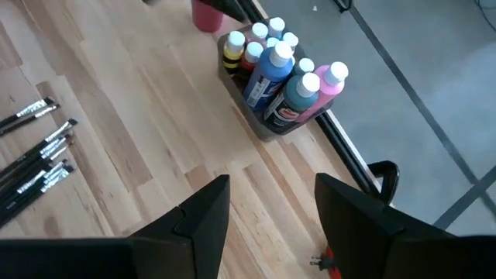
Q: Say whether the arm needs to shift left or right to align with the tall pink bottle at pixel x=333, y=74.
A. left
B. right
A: B. right
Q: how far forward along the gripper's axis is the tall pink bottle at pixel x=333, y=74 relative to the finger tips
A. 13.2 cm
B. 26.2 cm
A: B. 26.2 cm
